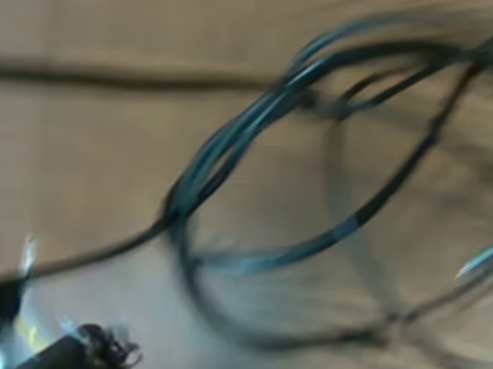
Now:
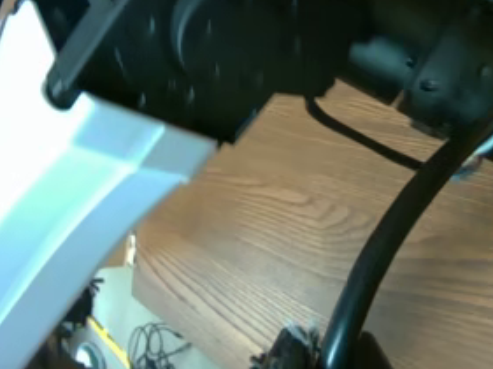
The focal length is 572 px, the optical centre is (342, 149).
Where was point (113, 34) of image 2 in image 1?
out of view
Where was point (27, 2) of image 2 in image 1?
out of view
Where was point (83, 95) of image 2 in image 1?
out of view
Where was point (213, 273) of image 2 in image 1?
[103, 292]
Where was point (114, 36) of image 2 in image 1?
out of view
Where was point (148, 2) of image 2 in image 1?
out of view
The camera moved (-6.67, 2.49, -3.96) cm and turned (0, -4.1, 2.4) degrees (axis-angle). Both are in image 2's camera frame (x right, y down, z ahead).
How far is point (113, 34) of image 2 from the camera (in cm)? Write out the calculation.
Same point in image 1: out of view, so can't triangulate
Depth ≈ 13.5 cm
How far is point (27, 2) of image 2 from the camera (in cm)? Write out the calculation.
Same point in image 1: out of view, so can't triangulate
Depth ≈ 16.3 cm
